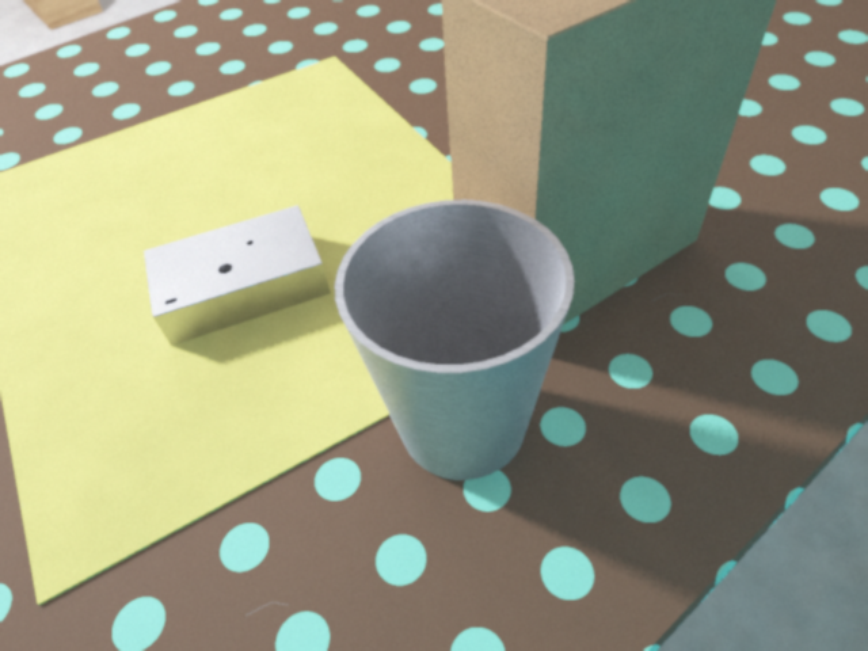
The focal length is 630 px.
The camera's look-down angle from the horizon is 50°.
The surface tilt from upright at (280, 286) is 0°.
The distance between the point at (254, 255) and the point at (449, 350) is 138 mm.
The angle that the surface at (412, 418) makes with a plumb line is 7°.
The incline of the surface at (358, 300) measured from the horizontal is 82°.
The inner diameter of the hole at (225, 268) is 9 mm.
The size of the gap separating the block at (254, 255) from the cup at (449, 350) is 89 mm.
